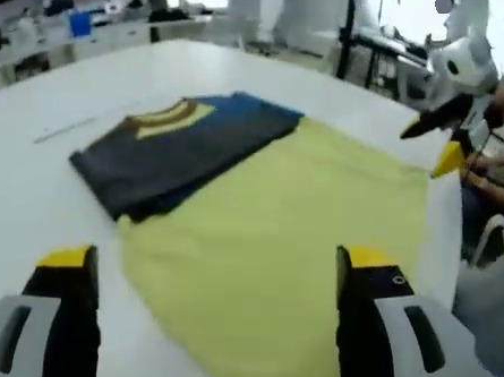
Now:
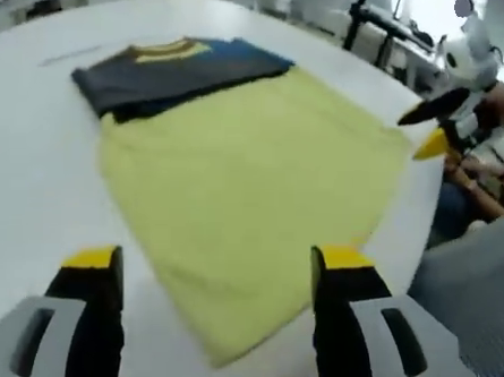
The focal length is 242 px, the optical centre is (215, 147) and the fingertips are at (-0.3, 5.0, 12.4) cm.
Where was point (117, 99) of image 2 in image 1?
[129, 195]
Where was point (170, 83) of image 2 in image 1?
[181, 165]
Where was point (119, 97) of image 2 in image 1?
[131, 193]
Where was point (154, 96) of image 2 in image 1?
[168, 187]
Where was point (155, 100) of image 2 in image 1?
[170, 191]
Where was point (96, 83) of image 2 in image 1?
[101, 171]
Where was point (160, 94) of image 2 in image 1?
[174, 183]
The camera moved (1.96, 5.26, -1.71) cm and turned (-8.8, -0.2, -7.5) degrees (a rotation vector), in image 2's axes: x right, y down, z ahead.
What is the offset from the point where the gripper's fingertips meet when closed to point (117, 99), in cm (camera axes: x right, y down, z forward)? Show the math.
In image 1: (129, 195)
Lens distortion: too large to triangulate
Depth by eye ≈ 25.2 cm
Right of the camera ≈ -11.0 cm
Down from the camera ≈ -5.5 cm
From the fingertips = (right, down, depth) − fingertips = (-11.0, -5.5, 25.2) − (-0.3, 5.0, 12.4) = (-10.7, -10.5, 12.8) cm
Between the fingers? no
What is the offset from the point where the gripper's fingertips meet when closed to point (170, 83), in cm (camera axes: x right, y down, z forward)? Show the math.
In image 1: (181, 165)
Lens distortion: too large to triangulate
Depth by eye ≈ 29.6 cm
Right of the camera ≈ -5.7 cm
Down from the camera ≈ -8.2 cm
From the fingertips = (right, down, depth) − fingertips = (-5.7, -8.2, 29.6) − (-0.3, 5.0, 12.4) = (-5.4, -13.2, 17.2) cm
Between the fingers? no
